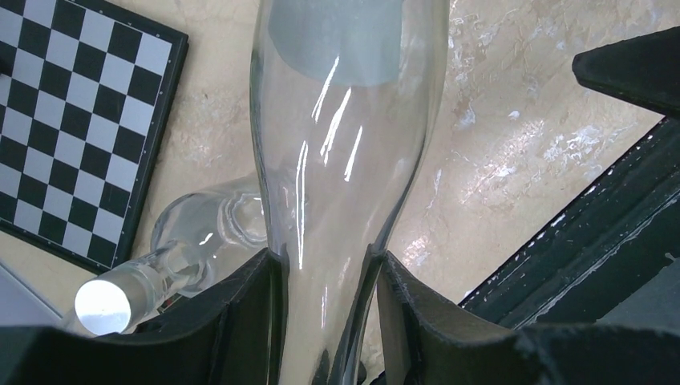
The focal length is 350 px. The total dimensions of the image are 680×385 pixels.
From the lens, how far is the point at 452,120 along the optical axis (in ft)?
1.19

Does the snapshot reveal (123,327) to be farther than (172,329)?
Yes

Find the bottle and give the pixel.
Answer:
[345,120]

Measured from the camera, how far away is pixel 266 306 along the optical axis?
4.70 inches

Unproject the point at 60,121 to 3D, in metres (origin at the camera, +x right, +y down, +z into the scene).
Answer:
(-0.338, -0.088, 0.404)

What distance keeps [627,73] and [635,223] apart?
0.31m

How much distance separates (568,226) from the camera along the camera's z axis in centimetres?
36.3

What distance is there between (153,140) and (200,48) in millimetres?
118

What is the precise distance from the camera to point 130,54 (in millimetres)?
379

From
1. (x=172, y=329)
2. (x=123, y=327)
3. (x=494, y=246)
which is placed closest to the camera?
(x=172, y=329)

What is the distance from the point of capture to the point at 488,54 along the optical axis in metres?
0.35

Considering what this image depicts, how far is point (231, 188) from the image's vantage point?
377 mm

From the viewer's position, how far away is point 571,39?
33.5cm

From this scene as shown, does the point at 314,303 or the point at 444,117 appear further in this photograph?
the point at 444,117

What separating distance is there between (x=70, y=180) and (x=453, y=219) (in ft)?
1.51

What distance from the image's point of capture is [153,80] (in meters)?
0.38

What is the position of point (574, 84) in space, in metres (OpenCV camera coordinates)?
(0.230, -0.111, 0.342)

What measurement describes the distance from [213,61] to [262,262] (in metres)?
0.34
